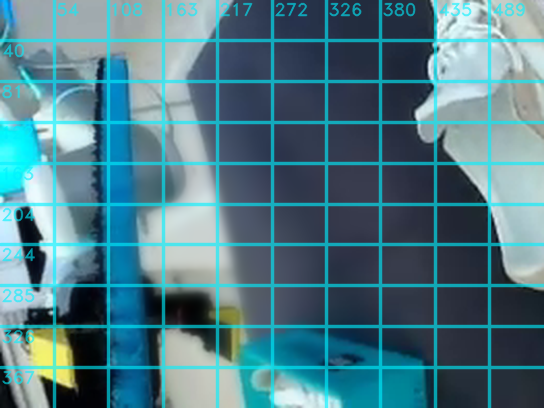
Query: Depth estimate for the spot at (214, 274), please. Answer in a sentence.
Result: Relative to the camera, the spot at (214, 274) sits at a depth of 4.24 metres.
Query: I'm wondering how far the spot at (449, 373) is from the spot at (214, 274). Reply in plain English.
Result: Straight-line distance, the spot at (214, 274) to the spot at (449, 373): 3.87 metres.
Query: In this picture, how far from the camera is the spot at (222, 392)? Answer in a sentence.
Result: The estimated depth of the spot at (222, 392) from the camera is 4.32 metres.
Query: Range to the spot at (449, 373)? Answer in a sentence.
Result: The image puts the spot at (449, 373) at a depth of 0.48 metres.
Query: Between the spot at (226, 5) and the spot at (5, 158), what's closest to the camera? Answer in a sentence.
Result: Of the spot at (226, 5) and the spot at (5, 158), the lower depth value goes to the spot at (5, 158).
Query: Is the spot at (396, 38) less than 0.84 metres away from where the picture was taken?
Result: yes
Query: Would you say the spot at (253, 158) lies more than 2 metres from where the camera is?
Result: no
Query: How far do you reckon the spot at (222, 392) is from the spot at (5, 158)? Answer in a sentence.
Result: A string stretched from the spot at (222, 392) to the spot at (5, 158) would measure 3.71 metres.
